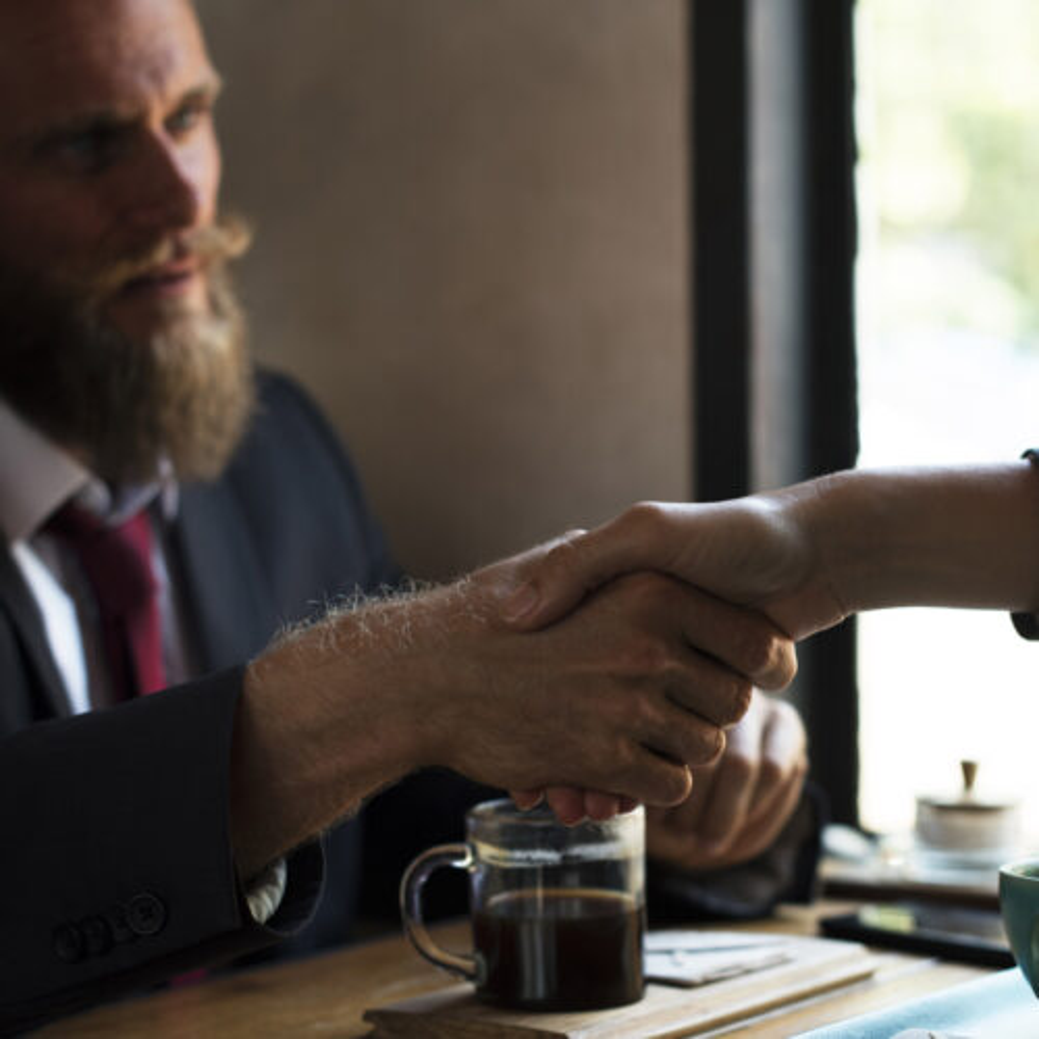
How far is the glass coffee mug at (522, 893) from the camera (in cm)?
119.7
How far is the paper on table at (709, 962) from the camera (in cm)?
126.6
